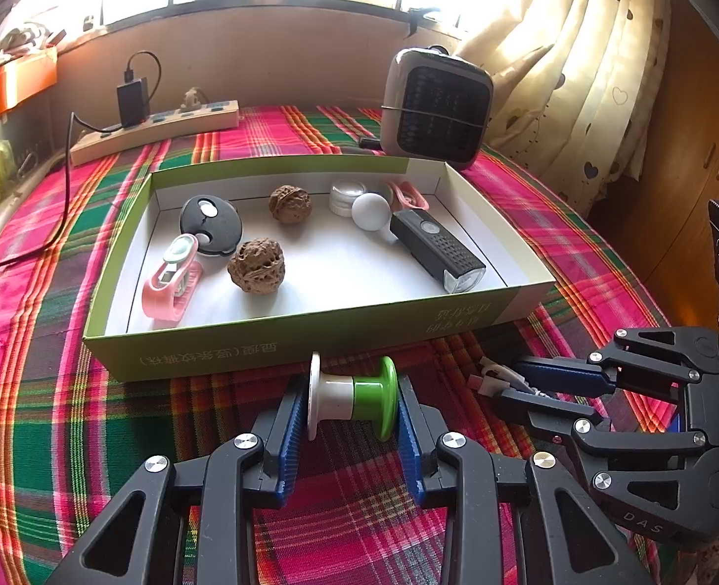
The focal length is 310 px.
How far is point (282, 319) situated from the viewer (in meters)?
0.105

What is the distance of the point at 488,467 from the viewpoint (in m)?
0.064

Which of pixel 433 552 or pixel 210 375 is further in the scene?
pixel 210 375

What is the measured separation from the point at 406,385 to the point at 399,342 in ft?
0.124

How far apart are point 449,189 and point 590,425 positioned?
0.210 m

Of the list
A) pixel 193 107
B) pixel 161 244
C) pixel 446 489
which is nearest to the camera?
pixel 446 489

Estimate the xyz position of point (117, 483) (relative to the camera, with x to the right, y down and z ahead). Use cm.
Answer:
(-9.9, 7.8, 7.6)

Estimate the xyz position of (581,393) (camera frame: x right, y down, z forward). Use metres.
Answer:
(0.113, 0.049, 0.118)

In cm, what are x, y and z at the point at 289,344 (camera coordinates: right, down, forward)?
(-2.8, 2.0, 11.7)

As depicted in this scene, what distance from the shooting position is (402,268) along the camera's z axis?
0.619 feet

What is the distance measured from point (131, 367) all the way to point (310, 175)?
178 mm

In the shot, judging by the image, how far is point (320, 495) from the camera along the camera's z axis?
3.81 inches

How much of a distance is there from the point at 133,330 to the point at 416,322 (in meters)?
0.140

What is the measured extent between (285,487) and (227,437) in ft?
0.168

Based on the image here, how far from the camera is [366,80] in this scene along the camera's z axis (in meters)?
0.477

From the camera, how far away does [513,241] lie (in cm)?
18.6

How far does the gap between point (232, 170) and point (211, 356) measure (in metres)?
0.145

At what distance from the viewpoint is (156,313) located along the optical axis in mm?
120

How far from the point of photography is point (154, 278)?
0.122 meters

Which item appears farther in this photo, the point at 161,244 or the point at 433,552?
the point at 161,244

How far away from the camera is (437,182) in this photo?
0.254m

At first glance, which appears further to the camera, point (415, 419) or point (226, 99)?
point (226, 99)

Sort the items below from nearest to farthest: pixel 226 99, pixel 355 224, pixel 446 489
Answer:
1. pixel 446 489
2. pixel 355 224
3. pixel 226 99
